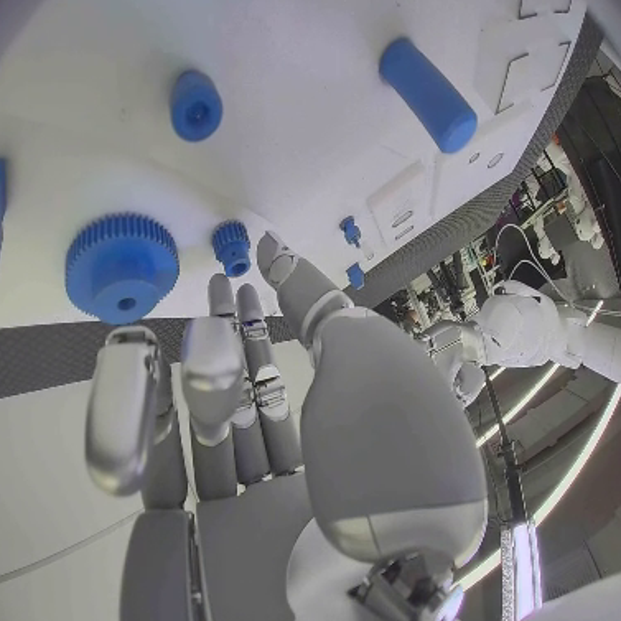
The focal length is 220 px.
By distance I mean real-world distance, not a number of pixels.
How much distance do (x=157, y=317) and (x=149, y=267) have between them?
0.267 feet

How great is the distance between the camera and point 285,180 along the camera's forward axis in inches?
4.59

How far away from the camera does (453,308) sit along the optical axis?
70.3 centimetres

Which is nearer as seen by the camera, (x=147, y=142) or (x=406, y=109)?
(x=147, y=142)

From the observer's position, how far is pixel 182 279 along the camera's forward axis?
5.47 inches

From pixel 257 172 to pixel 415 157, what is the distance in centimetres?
11.9

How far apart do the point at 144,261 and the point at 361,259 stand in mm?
244

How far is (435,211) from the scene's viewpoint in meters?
0.25

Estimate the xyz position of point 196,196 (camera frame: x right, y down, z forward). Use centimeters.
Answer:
(-5.4, -4.5, 9.6)

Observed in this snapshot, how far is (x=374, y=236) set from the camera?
0.24 meters

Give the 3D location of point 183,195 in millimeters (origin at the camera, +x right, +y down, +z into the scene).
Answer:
(-59, -44, 91)

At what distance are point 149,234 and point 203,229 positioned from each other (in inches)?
1.33

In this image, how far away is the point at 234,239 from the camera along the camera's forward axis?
0.394ft

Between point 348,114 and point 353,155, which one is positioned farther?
point 353,155

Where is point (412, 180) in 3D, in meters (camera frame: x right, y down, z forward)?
(0.080, -0.084, 0.158)

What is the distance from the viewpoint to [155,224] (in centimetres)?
9.2

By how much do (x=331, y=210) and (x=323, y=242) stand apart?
0.04 metres

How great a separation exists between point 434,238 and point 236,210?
0.37m

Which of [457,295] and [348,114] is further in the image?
[457,295]

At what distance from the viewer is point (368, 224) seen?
0.684ft

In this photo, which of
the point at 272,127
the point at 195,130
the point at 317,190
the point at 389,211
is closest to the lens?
the point at 195,130

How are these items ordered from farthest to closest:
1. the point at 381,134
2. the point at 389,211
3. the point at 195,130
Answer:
1. the point at 389,211
2. the point at 381,134
3. the point at 195,130

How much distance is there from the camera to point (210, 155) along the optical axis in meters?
0.08
